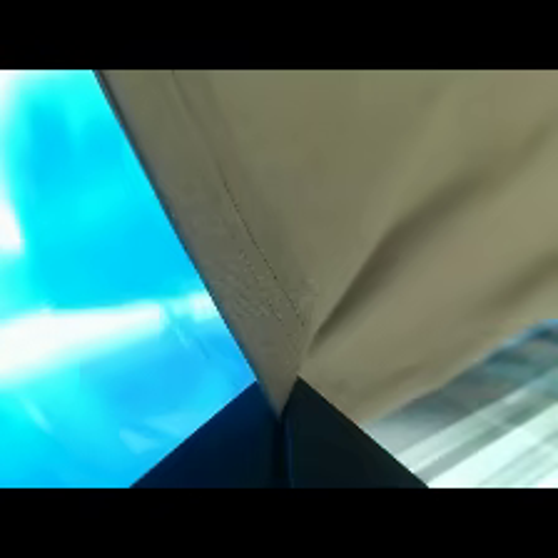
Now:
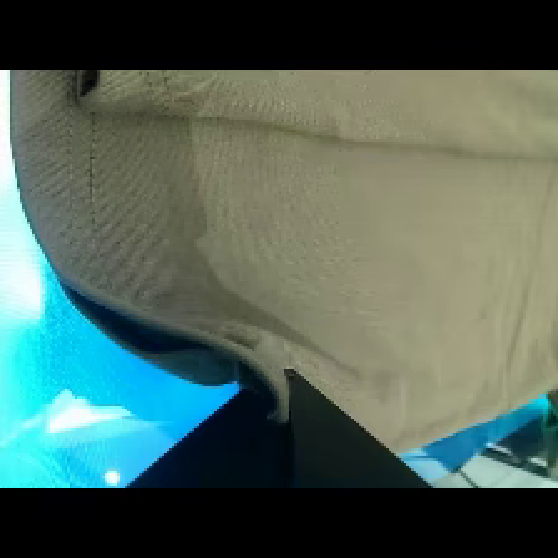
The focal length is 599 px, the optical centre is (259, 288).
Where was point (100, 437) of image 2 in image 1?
[106, 345]
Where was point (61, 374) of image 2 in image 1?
[61, 303]
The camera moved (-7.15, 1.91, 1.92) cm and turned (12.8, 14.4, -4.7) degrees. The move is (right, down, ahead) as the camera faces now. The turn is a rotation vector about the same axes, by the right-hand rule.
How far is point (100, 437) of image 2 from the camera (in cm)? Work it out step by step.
Same point in image 1: (106, 345)
Lens distortion: small
Corrected for the turn = (106, 345) rotated by (-12.8, -14.4, 4.7) degrees = (-93, 478)
Shift in x = -93 − 100 = -193 px
Pixels from centre = -93 − 259 = -352 px
Depth = (focal length × move right − pixels from centre × move ahead) / shift = (599 × (-7.15) − (-352) × 1.92) / (-193) = (-4282.85 − (-675.84)) / (-193) = -3607.01 / (-193) = 18.7 cm
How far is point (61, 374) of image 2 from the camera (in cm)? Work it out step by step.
Same point in image 1: (61, 303)
Lens distortion: small
Corrected for the turn = (61, 303) rotated by (-12.8, -14.4, 4.7) degrees = (-142, 425)
Shift in x = -142 − 61 = -203 px
Pixels from centre = -142 − 259 = -401 px
Depth = (focal length × move right − pixels from centre × move ahead) / shift = (599 × (-7.15) − (-401) × 1.92) / (-203) = (-4282.85 − (-769.92)) / (-203) = -3512.93 / (-203) = 17.3 cm
